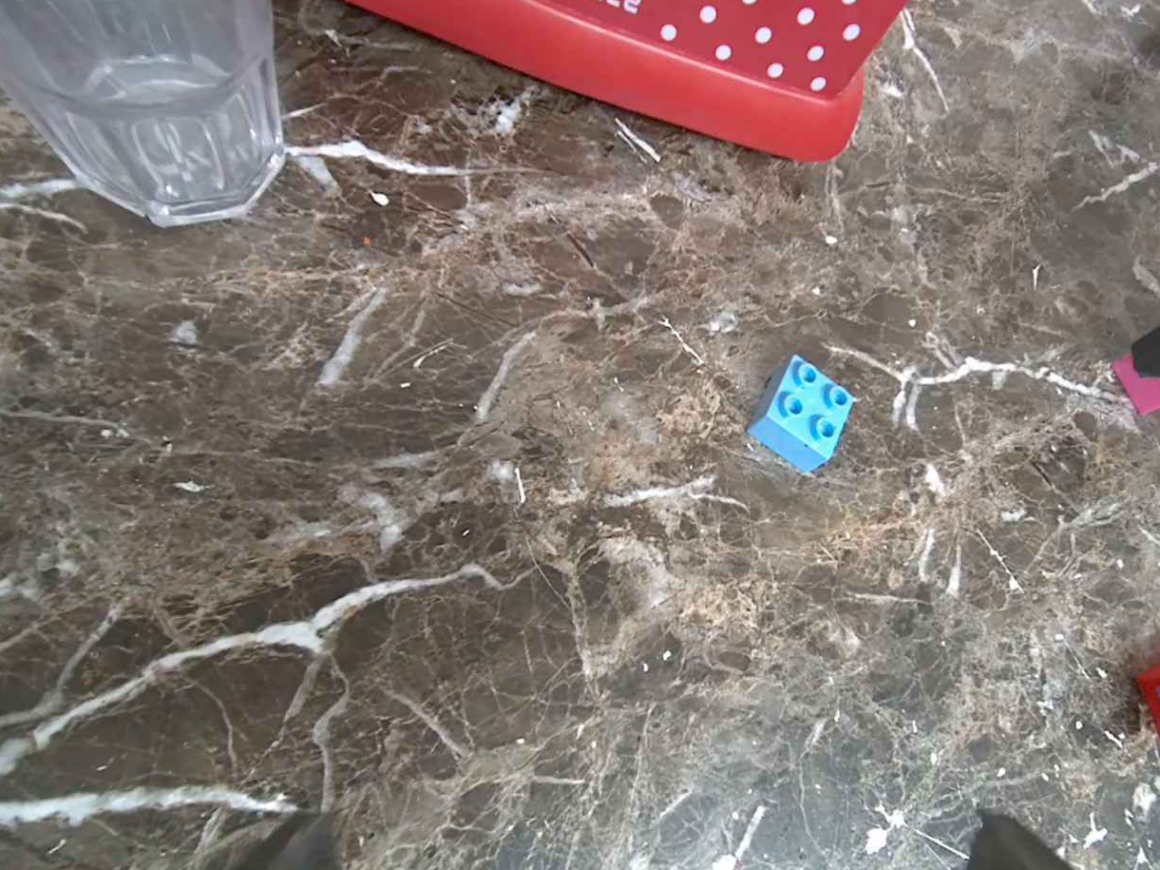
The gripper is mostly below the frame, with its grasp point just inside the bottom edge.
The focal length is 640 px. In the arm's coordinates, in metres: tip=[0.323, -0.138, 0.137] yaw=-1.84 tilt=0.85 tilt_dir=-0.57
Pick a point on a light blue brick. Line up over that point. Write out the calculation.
Light blue brick: pixel (804, 415)
Spot straight below the gripper: (530, 781)
Gap right in the image ≈ 0.101 m
Gap up in the image ≈ 0.129 m
Image right, in the arm's axes = (cos(yaw), sin(yaw)) = (cos(-1.84), sin(-1.84)) = (-0.266, -0.964)
Image up, in the arm's axes = (-sin(yaw), cos(yaw)) = (0.964, -0.266)
Move = gap right × image right + gap up × image up = 0.101 × (-0.266, -0.964) + 0.129 × (0.964, -0.266) = (0.097, -0.132) m
Target = tip + move = (0.323, -0.138) + (0.097, -0.132) = (0.420, -0.270) m
Distance to move = √(0.097² + (-0.132)²) = 0.164 m
Lined up before the move (within 0.02 m)? 0.164 ≥ 0.02, so no
